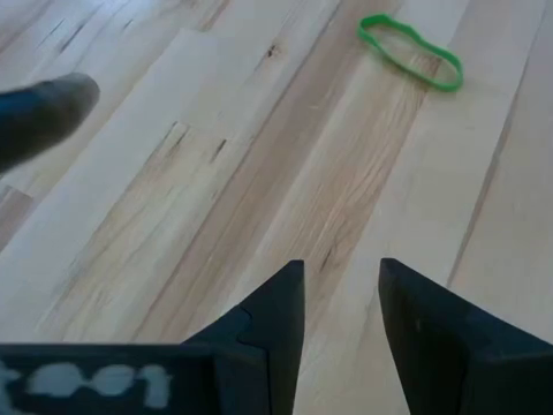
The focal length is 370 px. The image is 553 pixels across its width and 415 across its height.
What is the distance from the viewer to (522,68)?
0.641 feet

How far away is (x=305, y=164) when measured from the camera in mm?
200

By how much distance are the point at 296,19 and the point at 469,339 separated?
24.1 cm

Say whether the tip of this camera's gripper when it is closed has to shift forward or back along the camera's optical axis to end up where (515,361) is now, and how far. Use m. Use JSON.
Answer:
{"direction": "back", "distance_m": 0.062}

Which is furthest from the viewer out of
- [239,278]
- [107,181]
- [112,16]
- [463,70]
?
[112,16]

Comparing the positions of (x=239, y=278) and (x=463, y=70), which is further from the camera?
(x=463, y=70)

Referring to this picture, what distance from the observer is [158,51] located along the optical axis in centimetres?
26.3

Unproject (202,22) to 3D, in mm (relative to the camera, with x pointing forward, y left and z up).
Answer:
(267, 51, 129)

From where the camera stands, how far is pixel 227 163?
21.1 centimetres

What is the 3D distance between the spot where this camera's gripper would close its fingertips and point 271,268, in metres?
0.076

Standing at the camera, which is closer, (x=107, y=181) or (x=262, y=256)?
(x=262, y=256)

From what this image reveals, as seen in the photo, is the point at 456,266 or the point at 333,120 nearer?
the point at 456,266

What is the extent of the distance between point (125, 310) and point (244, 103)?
131mm

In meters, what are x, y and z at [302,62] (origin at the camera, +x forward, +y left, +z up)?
(0.231, -0.016, 0.090)

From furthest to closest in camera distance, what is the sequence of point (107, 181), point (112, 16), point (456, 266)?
point (112, 16)
point (107, 181)
point (456, 266)

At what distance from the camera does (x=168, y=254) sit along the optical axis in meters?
0.195

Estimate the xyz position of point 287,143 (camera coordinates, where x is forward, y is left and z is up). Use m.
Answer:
(0.208, -0.007, 0.035)

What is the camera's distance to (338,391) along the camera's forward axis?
0.494ft

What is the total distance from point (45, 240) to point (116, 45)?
146 millimetres

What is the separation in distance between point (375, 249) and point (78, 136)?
0.194m

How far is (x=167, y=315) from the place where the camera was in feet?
0.595

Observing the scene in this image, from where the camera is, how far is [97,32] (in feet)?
0.936

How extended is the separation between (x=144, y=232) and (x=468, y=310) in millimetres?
171

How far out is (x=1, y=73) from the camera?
0.942 feet

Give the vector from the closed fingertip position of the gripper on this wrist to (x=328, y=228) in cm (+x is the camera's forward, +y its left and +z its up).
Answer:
(7.4, -0.6, 1.0)

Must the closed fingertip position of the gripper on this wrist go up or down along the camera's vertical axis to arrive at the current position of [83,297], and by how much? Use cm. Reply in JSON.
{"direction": "down", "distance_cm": 2.5}

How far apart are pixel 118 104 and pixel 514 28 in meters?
0.248
